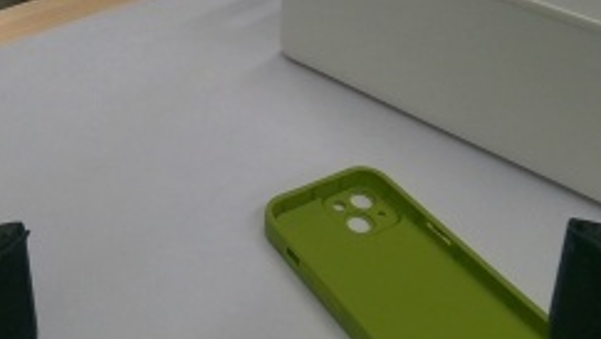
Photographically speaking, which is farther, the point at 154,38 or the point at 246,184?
the point at 154,38

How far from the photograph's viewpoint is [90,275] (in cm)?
23.3

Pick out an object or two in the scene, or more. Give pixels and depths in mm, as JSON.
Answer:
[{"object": "case", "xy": [421, 310], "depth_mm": 244}]

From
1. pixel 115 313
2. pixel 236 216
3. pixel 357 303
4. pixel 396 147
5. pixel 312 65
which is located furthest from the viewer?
pixel 312 65

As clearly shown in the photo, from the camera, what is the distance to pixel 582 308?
0.083m

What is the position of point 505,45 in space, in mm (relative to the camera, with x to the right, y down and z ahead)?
(107, -65, 303)

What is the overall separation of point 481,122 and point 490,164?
0.026 m

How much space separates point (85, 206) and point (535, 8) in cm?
24.6

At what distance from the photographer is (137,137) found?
0.314 meters

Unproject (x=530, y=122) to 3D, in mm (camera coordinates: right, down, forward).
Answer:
(126, -25, 316)

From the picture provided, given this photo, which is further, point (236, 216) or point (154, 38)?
point (154, 38)

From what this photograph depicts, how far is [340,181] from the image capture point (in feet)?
0.966

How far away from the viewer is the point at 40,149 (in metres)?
0.294

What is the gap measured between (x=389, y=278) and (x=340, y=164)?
0.086 m

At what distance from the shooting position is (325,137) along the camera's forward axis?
1.109 ft

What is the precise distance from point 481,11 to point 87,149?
22.8 cm

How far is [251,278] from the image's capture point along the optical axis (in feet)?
0.807

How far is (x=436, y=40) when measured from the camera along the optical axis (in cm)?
32.4
